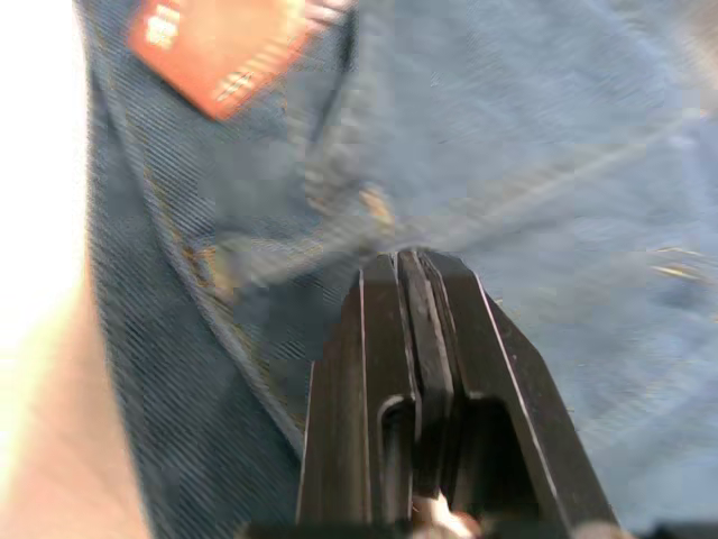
The segment joining the surface at column 632, row 337 and the surface at column 62, row 407 has a length of 16.9 cm.
The camera sees the surface at column 292, row 108 at a depth of 12.9 cm.
Comparing how far the surface at column 62, row 407 and the surface at column 462, row 473 are from the camera, the nearer is the surface at column 462, row 473.
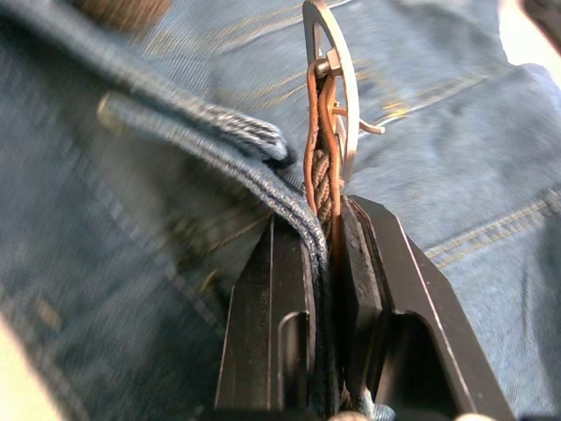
The segment joining the surface at column 52, row 265 and the surface at column 45, row 301 has a length of 1.0 cm.
The camera sees the surface at column 377, row 152 at a depth of 16.2 cm.
Comparing how far the surface at column 386, row 18 and the surface at column 377, row 223 are from the camera, the nearer is the surface at column 377, row 223.
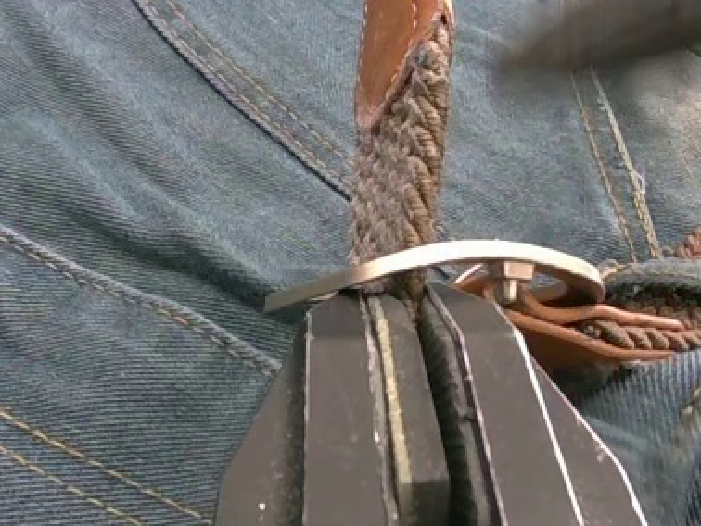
The segment joining the surface at column 125, row 463 and the surface at column 562, row 480 has a length of 11.5 cm.
The camera sees the surface at column 13, row 139 at a depth of 19.0 cm.
Comparing how far the surface at column 125, row 463 and the surface at column 318, row 165 are from the camera, the nearer is the surface at column 125, row 463.
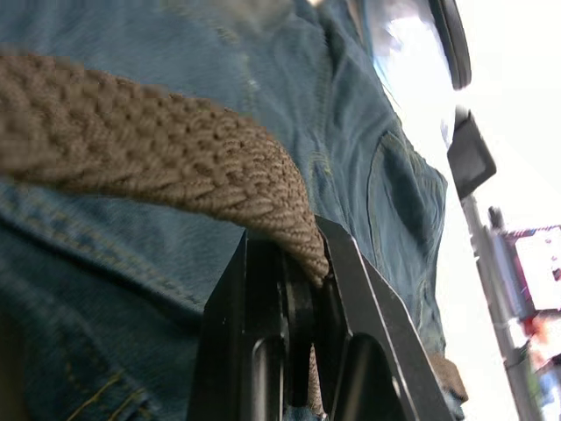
The segment joining the surface at column 226, row 289 and the surface at column 329, row 63 has a length of 32.7 cm.
The camera sees the surface at column 177, row 280 at a depth of 14.6 cm.
Comparing how far the surface at column 288, row 262 and the surface at column 357, row 195 are from the camera, the nearer is the surface at column 288, row 262.
